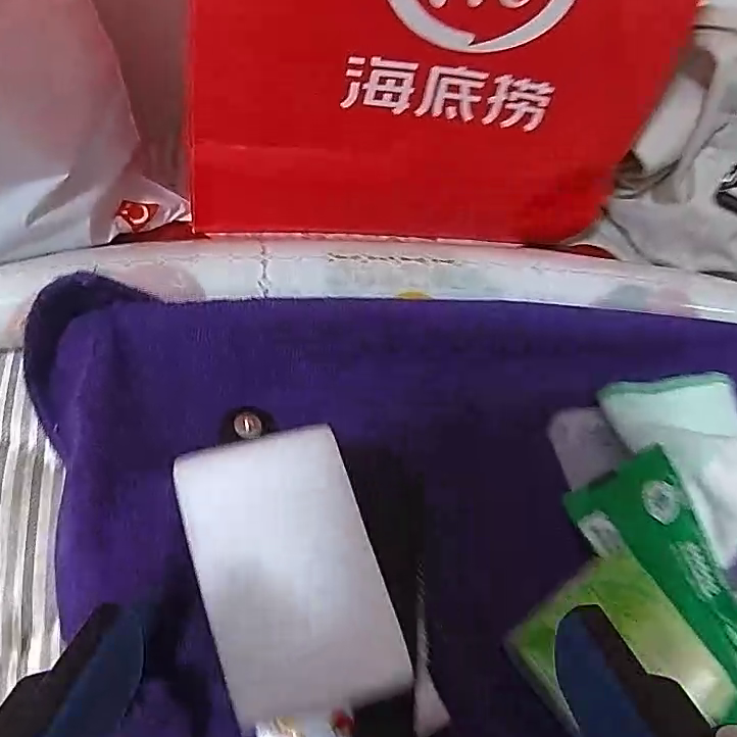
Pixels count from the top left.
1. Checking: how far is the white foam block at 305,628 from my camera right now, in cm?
about 16.2 cm
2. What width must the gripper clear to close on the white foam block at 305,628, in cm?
about 4.9 cm
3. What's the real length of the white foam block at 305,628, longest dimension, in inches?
about 3.1 in
